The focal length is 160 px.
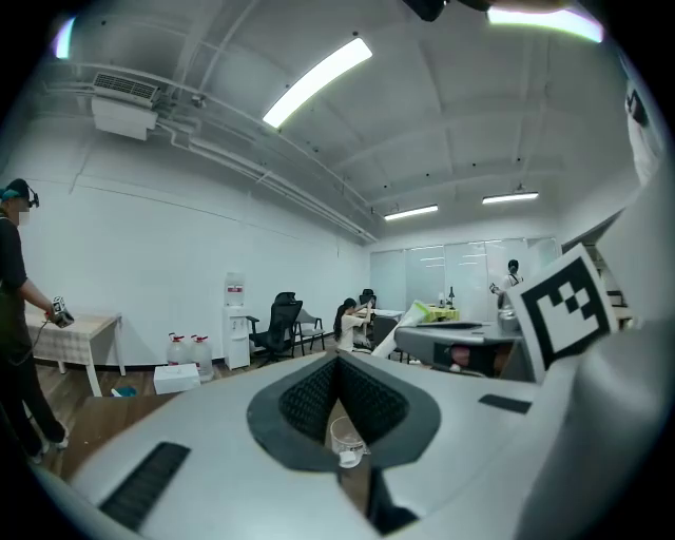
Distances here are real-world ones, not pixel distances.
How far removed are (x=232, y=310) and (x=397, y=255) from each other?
15.305 feet

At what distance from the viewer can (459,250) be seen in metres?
3.839

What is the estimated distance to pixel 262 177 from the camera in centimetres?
231.0

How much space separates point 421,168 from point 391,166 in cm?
74.4

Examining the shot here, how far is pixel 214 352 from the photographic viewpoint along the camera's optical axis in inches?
79.06

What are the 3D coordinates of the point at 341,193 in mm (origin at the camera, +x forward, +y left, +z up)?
(3944, -110, 2055)

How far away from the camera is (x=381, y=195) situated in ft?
14.143

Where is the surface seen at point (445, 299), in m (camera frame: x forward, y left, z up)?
(3.851, -2.973, -0.754)

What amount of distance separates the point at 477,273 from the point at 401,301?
7.627 feet

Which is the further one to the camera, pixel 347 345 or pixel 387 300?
pixel 387 300

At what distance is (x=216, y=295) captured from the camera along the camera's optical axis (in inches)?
85.01

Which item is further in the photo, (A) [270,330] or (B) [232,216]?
(B) [232,216]

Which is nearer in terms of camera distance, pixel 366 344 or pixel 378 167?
pixel 366 344

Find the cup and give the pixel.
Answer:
[345,437]

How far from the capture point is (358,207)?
452.8cm

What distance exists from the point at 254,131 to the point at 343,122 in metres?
1.603

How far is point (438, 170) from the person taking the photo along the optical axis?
3170mm

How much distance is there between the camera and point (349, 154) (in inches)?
121.93
